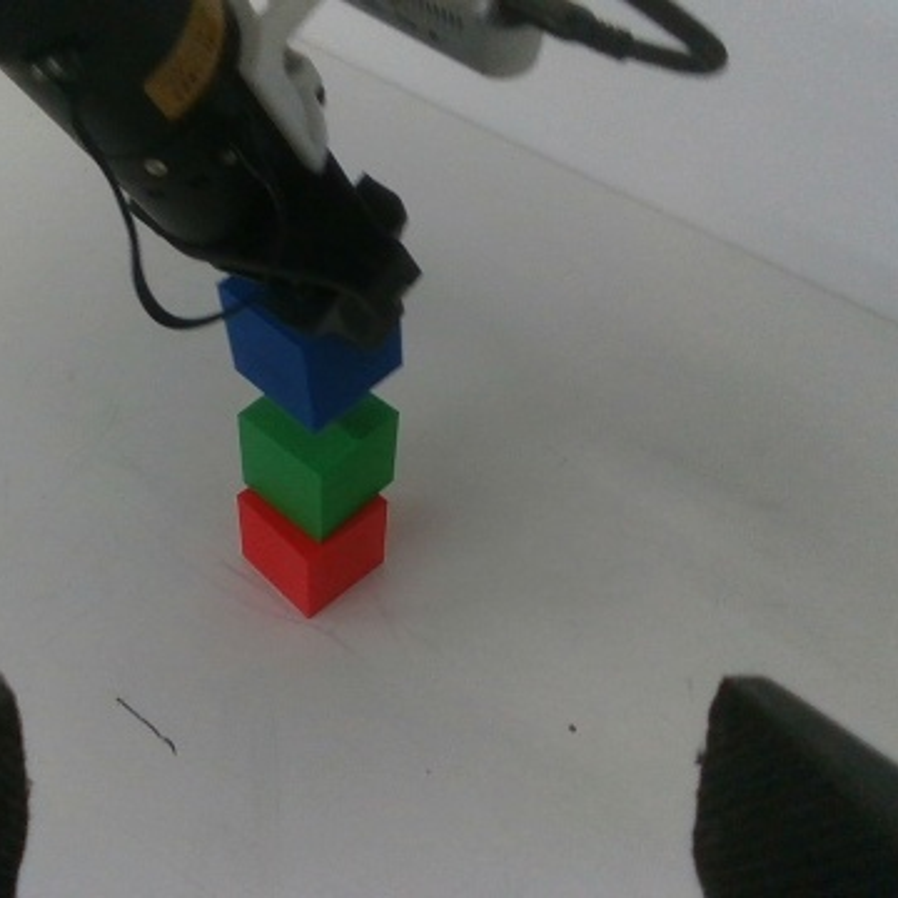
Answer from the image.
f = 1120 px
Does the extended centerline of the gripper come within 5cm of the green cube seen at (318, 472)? No.
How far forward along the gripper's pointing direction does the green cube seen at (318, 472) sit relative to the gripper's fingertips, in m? 0.329m.
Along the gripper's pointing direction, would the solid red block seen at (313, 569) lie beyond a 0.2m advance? Yes.
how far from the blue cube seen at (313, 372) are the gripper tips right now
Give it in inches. 11.9in.
